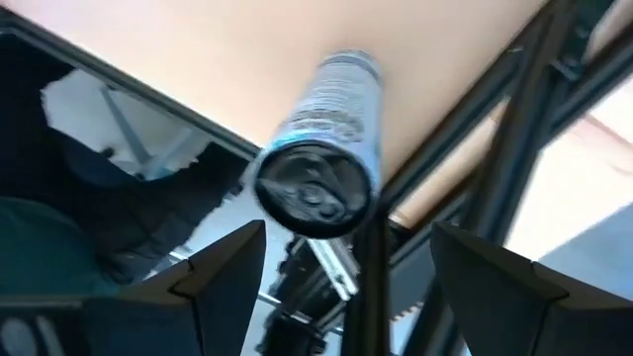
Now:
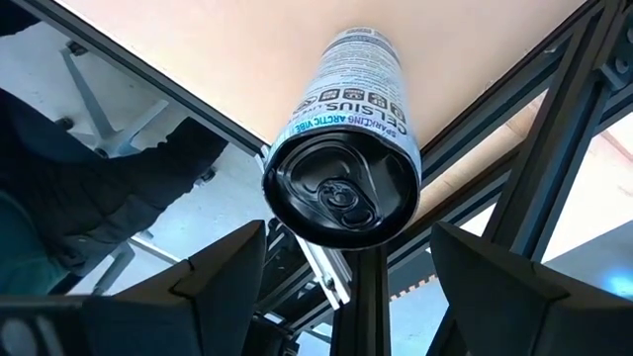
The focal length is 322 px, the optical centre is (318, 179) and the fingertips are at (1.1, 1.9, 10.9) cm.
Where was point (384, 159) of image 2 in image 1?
[343, 163]
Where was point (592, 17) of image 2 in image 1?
[548, 16]
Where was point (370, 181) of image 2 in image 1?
[336, 182]
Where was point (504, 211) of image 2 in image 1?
[473, 203]
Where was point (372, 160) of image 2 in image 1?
[335, 165]
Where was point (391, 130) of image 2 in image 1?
[344, 140]
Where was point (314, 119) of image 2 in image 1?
[285, 136]
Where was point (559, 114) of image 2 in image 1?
[521, 107]
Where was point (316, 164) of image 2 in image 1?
[293, 171]
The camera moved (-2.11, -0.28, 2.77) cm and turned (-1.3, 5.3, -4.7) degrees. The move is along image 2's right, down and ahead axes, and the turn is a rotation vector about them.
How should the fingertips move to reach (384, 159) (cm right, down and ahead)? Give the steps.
Same point in image 1: (343, 163)
Lens distortion: small
With the camera's turn undone = (343, 163) rotated by (1.3, -5.3, 4.7) degrees = (315, 157)
Parallax in x = 315 - 384 = -69 px
Pixels from centre = 315 - 318 = -3 px
Depth = (focal length × move right - pixels from centre × move ahead) / parallax = (322 × (-2.11) - (-3) × 2.77) / (-69) = (-679.42 - (-8.31)) / (-69) = -671.11 / (-69) = 9.7 cm
Right of the camera = (x - centre x) × depth / focal length = (384 - 318) × 9.7 / 322 = 2.0 cm
Down from the camera = (y - centre y) × depth / focal length = (159 - 179) × 9.7 / 322 = -0.6 cm
Offset = (right, down, depth) - fingertips = (2.0, -0.6, 9.7) - (1.1, 1.9, 10.9) = (0.9, -2.5, -1.2) cm
Is that point where the fingertips would close? no
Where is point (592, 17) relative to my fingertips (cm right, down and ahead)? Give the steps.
Same point in image 1: (548, 16)
Lens distortion: small
With the camera's turn undone = (548, 16) rotated by (1.3, -5.3, 4.7) degrees = (520, 34)
Parallax in x = 520 - 592 = -72 px
Pixels from centre = 520 - 318 = 202 px
Depth = (focal length × move right - pixels from centre × move ahead) / parallax = (322 × (-2.11) - 202 × 2.77) / (-72) = (-679.42 - 559.54) / (-72) = -1238.96 / (-72) = 17.2 cm
Right of the camera ≈ 14.9 cm
Down from the camera ≈ -8.8 cm
Offset = (right, down, depth) - fingertips = (14.9, -8.8, 17.2) - (1.1, 1.9, 10.9) = (13.8, -10.7, 6.3) cm
Is that point where the fingertips would close? no
